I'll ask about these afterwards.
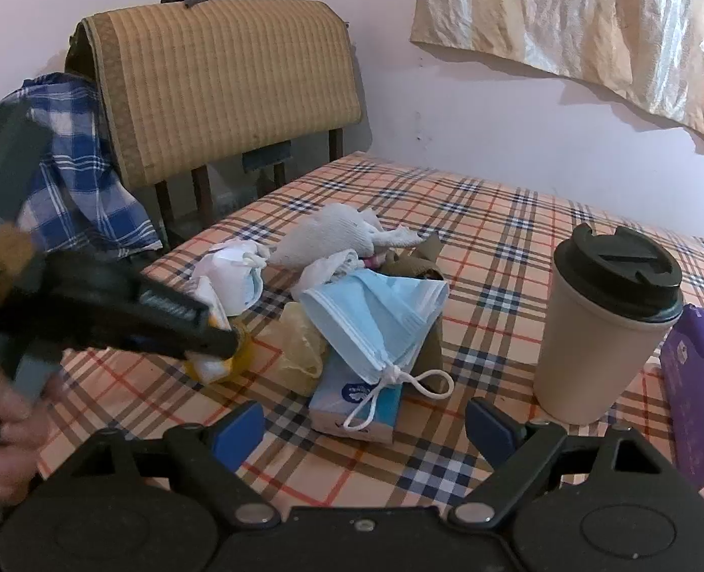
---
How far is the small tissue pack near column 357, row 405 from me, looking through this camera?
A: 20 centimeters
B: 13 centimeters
A: 20 centimeters

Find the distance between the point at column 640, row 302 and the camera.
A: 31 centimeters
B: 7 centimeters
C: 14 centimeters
C: 14 centimeters

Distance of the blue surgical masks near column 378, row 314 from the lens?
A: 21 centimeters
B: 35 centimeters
A: 21 centimeters

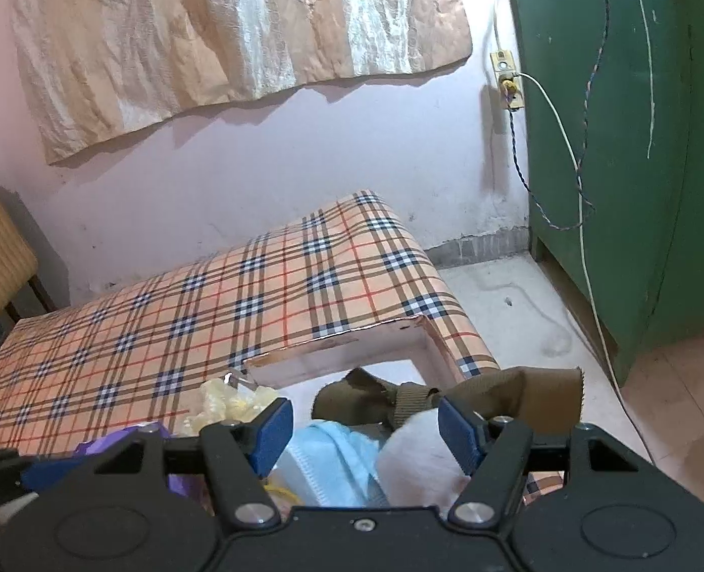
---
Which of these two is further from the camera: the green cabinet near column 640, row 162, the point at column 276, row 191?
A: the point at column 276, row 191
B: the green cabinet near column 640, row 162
A: the point at column 276, row 191

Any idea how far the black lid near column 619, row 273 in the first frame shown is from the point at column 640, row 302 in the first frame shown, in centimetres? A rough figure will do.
2 centimeters

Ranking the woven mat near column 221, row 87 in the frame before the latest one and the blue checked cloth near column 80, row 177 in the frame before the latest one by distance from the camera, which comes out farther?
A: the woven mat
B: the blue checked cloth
A: the woven mat

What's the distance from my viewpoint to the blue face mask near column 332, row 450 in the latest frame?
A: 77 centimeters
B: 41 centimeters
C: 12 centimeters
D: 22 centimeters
D: 22 centimeters

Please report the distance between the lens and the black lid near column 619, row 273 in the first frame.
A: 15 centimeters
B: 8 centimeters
A: 15 centimeters

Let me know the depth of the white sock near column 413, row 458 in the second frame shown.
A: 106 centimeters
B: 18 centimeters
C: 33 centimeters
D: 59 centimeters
B: 18 centimeters

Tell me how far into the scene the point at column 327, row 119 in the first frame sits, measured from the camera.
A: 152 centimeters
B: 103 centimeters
B: 103 centimeters

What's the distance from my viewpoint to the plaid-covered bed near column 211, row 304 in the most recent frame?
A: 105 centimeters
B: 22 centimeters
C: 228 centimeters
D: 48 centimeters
D: 48 centimeters

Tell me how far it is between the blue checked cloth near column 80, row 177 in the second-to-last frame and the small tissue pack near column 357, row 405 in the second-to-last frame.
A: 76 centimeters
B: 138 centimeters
A: 76 centimeters

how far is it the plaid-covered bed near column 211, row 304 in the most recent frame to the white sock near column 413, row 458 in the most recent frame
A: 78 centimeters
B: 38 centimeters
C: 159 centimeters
B: 38 centimeters

